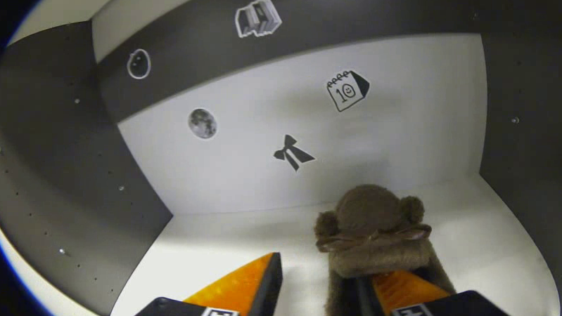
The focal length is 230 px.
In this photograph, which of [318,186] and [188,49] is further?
[318,186]

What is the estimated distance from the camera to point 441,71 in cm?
17.5

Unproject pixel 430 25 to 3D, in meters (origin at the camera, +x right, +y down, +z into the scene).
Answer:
(0.144, -0.154, 0.152)

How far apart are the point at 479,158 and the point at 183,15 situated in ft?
1.352

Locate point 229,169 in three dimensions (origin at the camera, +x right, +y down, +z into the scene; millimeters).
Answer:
(-67, 17, 290)

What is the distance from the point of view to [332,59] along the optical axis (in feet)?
0.649

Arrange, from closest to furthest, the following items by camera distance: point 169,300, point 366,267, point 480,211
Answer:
point 169,300 → point 366,267 → point 480,211

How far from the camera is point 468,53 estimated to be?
0.498ft

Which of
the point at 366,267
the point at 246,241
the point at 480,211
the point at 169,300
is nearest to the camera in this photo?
the point at 169,300

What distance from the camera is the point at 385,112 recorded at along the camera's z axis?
0.214 meters

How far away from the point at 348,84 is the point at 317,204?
0.576ft

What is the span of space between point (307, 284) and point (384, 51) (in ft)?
0.877

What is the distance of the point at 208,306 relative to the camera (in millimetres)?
77

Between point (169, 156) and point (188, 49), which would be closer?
point (188, 49)

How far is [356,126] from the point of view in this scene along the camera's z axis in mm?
229

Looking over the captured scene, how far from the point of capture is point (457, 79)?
6.77 inches

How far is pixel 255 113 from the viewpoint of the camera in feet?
0.797

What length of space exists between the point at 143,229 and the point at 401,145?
395 mm

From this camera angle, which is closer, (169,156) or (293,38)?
(293,38)

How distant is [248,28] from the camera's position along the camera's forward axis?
0.195 meters

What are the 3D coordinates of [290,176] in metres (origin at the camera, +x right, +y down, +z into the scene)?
(0.011, 0.026, 0.278)

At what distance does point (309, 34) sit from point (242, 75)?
0.084m

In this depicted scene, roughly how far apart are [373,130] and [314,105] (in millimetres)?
71
